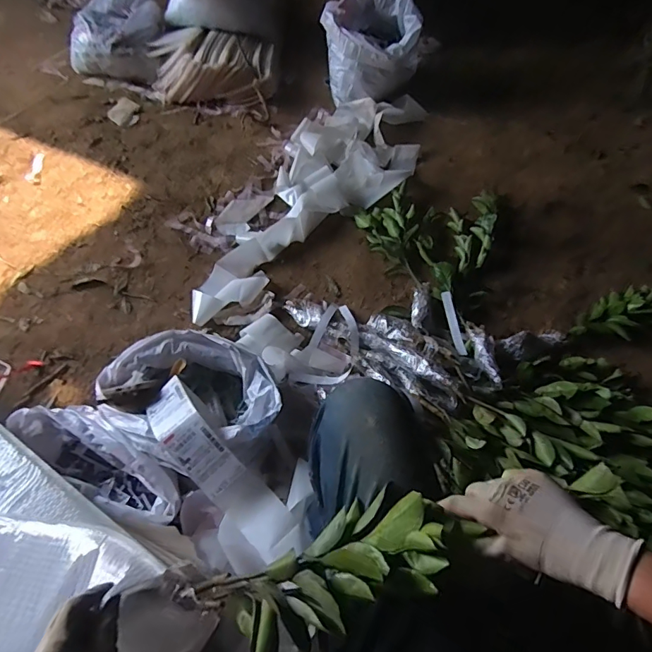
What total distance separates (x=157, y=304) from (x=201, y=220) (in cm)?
28.7

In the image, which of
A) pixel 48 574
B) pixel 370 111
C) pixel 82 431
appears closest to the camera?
pixel 48 574

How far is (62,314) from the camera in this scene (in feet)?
3.757

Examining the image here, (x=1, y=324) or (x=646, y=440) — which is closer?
(x=646, y=440)

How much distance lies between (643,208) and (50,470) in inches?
58.68

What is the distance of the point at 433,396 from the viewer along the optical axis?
0.883 meters

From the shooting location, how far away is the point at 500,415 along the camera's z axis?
80.5 centimetres

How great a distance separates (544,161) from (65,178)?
1.411 meters

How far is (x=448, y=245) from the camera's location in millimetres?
1165

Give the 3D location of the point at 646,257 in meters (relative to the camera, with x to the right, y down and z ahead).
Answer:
(0.819, -0.173, 1.169)

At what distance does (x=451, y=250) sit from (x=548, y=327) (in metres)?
0.298

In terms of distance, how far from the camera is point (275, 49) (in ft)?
5.282

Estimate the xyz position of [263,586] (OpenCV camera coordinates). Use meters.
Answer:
(-0.065, 0.271, 0.470)

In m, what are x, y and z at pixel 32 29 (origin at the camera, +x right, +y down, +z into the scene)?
(-1.114, -1.122, 1.802)

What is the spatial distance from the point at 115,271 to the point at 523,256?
1.047m

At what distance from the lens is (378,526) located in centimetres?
46.3

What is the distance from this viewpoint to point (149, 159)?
56.51 inches

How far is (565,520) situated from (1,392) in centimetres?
112.0

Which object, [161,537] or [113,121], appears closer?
[161,537]

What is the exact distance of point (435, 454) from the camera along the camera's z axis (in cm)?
79.1

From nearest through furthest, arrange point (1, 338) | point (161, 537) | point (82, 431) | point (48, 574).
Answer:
1. point (48, 574)
2. point (161, 537)
3. point (82, 431)
4. point (1, 338)

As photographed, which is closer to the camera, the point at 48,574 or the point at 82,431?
the point at 48,574

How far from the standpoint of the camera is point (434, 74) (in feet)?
5.247
